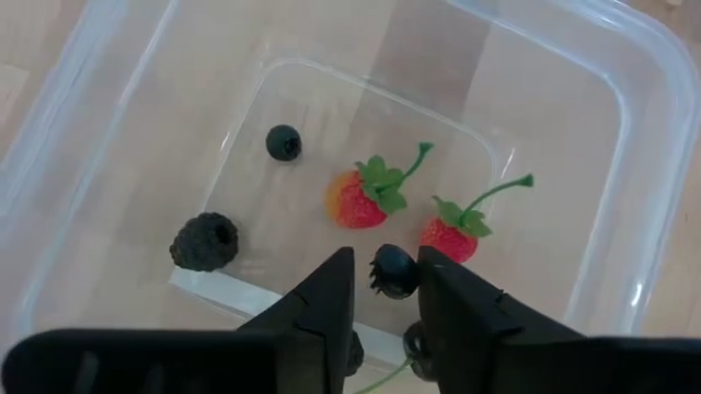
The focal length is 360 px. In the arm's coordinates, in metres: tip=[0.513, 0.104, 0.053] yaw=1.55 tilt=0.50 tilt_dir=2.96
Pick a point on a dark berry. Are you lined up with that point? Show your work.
Dark berry: pixel (205, 244)
Going straight down, the gripper lands at: (386, 262)
Error right in the picture: about -0.067 m
Error up in the picture: about 0.006 m
Picture right, in the arm's axes = (cos(yaw), sin(yaw)) = (cos(1.55), sin(1.55)) = (0.021, 1.000)
Picture up, in the arm's axes = (-sin(yaw), cos(yaw)) = (-1.000, 0.021)
Move = error right * picture right + error up * picture up = -0.067 * (0.021, 1.000) + 0.006 * (-1.000, 0.021) = (-0.007, -0.067) m
Target = tip + move = (0.513, 0.104) + (-0.007, -0.067) = (0.506, 0.037) m
Length of the move = sqrt((-0.007)^2 + (-0.067)^2) = 0.067 m
Lined up (within 0.02 m)? 0.067 >= 0.02, so no
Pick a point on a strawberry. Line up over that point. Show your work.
Strawberry: pixel (364, 196)
Going straight down, the gripper lands at: (386, 262)
Error right in the picture: about -0.002 m
Error up in the picture: about 0.027 m
Picture right, in the arm's axes = (cos(yaw), sin(yaw)) = (cos(1.55), sin(1.55)) = (0.021, 1.000)
Picture up, in the arm's axes = (-sin(yaw), cos(yaw)) = (-1.000, 0.021)
Move = error right * picture right + error up * picture up = -0.002 * (0.021, 1.000) + 0.027 * (-1.000, 0.021) = (-0.027, -0.001) m
Target = tip + move = (0.513, 0.104) + (-0.027, -0.001) = (0.486, 0.103) m
Length of the move = sqrt((-0.027)^2 + (-0.001)^2) = 0.027 m
Lined up before the move (within 0.02 m)? 0.027 >= 0.02, so no
